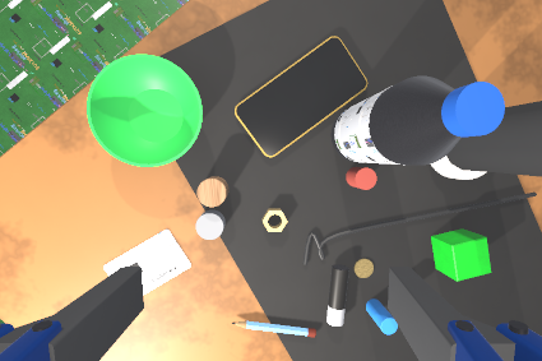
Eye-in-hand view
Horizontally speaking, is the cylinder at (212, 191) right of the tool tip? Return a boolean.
false
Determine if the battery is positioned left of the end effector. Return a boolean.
false
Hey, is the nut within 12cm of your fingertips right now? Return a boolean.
false
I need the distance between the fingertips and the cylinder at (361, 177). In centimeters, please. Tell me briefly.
My estimate: 23.2cm.
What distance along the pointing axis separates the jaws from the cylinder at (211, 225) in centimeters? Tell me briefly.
About 20.2cm.
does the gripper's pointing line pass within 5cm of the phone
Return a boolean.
false
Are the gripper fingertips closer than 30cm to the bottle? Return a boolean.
true
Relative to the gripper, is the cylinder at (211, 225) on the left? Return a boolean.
true
